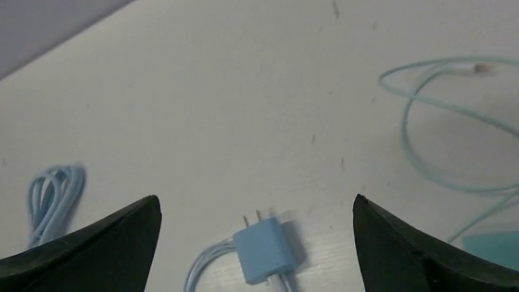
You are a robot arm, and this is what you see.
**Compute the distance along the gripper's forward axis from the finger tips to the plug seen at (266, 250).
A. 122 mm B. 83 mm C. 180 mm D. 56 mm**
D

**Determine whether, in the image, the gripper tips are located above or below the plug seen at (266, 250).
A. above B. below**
A

